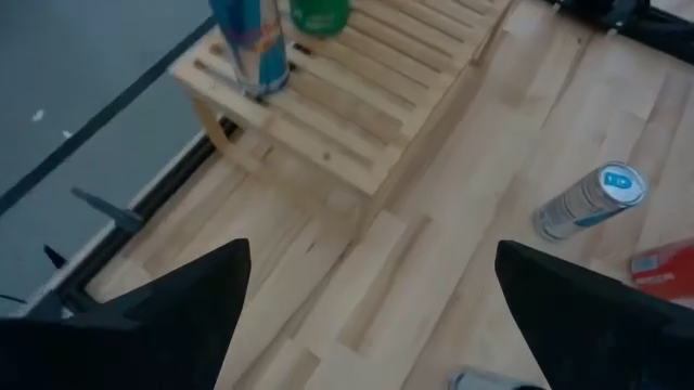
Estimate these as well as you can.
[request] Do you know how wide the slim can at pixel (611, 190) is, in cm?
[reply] The slim can at pixel (611, 190) has a width of 5.3cm.
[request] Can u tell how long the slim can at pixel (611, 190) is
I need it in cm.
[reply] Lengthwise, the slim can at pixel (611, 190) comes in at around 13.7cm.
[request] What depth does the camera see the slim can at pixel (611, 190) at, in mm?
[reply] The slim can at pixel (611, 190) appears at a camera distance of 363mm.
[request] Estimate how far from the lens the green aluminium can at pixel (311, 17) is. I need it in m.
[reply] The green aluminium can at pixel (311, 17) sits 0.351m from the camera.
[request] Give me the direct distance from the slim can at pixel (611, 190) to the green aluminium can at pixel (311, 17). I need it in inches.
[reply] The Euclidean distance from the slim can at pixel (611, 190) to the green aluminium can at pixel (311, 17) measures 14.0in.
